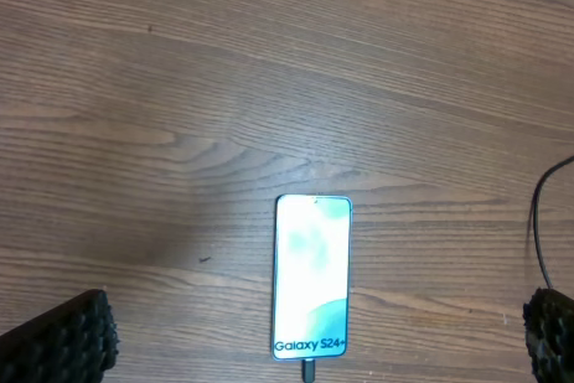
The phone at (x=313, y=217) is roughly 74 mm across.
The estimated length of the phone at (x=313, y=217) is 156 mm.
